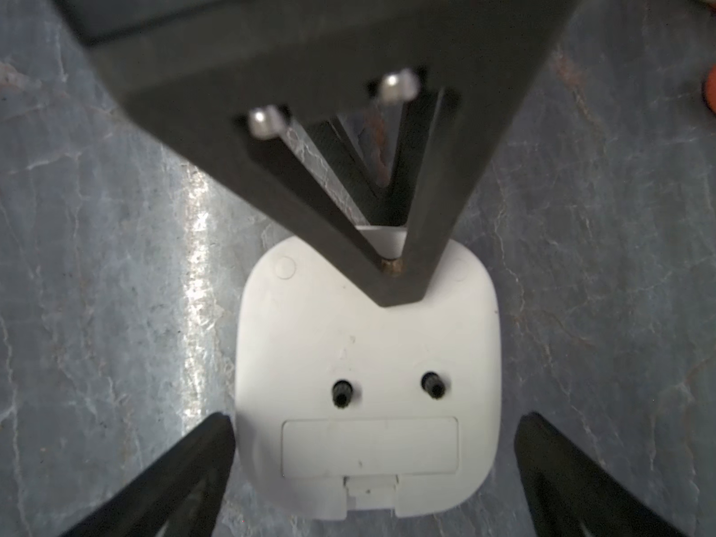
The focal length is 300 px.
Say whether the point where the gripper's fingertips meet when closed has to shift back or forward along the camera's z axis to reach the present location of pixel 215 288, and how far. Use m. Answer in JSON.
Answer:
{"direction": "forward", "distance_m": 0.042}

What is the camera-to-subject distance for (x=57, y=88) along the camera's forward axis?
14.0 cm

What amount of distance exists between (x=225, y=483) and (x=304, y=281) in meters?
0.063

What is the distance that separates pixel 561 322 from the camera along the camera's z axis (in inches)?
5.53

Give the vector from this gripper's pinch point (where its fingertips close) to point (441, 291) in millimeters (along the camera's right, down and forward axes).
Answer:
(22, -42, 1)

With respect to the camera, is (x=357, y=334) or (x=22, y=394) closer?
(x=357, y=334)

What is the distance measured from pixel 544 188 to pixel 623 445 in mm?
121

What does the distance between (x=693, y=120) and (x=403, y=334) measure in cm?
18.7

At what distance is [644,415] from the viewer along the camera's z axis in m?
0.140

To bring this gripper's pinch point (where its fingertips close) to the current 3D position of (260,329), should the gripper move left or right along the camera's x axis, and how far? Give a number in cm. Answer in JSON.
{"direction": "left", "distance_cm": 3.6}

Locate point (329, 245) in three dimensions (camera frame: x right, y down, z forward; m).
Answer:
(-0.006, -0.005, 0.070)

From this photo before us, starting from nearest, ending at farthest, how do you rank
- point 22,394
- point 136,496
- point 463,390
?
1. point 136,496
2. point 463,390
3. point 22,394

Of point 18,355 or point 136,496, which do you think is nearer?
point 136,496

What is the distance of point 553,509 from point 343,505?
0.196 ft

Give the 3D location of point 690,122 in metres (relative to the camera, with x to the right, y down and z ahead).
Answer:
(0.170, -0.069, 0.143)

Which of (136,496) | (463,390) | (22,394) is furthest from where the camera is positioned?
(22,394)

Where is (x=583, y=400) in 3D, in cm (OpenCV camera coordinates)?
(10.8, 5.9, 14.0)

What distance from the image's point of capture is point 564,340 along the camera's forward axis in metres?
0.140

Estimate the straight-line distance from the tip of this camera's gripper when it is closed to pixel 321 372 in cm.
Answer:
2.4

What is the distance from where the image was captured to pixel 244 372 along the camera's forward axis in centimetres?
9.9

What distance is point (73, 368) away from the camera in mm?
137

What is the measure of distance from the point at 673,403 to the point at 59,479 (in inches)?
11.04

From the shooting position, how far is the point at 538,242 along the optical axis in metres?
0.141

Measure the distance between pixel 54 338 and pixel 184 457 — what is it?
108mm

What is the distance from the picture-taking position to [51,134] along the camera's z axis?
13.9 cm

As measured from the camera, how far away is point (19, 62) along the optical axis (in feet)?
0.458
